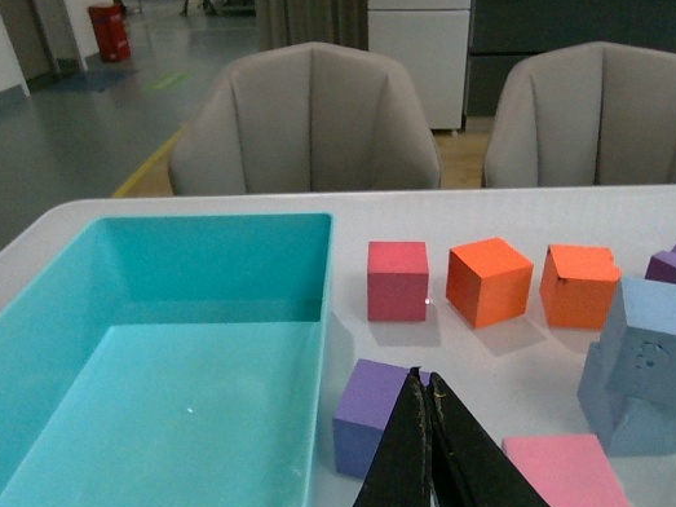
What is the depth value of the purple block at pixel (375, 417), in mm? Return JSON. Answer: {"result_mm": 336}
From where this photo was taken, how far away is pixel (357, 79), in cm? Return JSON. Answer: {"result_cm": 94.5}
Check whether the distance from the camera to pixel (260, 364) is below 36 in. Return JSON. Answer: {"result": true}
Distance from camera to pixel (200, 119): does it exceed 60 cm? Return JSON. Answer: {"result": true}
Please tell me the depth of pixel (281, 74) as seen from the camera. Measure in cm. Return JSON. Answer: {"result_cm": 96.7}
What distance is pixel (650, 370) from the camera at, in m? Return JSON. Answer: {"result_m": 0.325}
